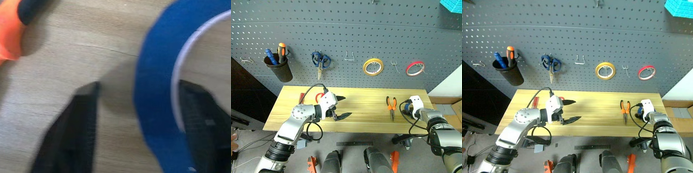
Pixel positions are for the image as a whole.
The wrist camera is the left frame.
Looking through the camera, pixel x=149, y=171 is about 11.3 centimetres away.
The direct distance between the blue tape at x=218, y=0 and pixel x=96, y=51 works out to 6.4 centimetres.
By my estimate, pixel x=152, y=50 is 10.3 centimetres from the camera.
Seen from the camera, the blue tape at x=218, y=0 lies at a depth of 9.6 centimetres.
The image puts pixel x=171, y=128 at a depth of 10.3 centimetres.
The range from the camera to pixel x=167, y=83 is 10.2 centimetres.
